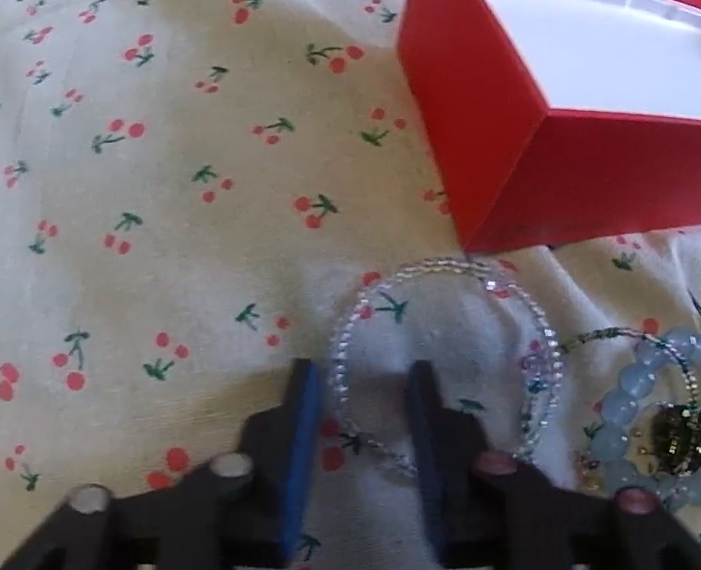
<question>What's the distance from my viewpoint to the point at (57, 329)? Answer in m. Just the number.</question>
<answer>0.120</answer>
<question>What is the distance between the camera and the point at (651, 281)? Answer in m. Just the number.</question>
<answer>0.134</answer>
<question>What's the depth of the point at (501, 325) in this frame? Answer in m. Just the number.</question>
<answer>0.127</answer>
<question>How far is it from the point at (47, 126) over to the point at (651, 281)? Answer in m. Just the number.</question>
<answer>0.221</answer>
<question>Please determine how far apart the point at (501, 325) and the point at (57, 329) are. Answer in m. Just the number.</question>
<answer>0.129</answer>
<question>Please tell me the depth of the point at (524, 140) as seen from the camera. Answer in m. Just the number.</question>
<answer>0.089</answer>
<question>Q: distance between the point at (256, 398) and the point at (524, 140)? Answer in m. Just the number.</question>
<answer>0.088</answer>
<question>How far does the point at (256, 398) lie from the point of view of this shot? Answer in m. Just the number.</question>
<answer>0.117</answer>
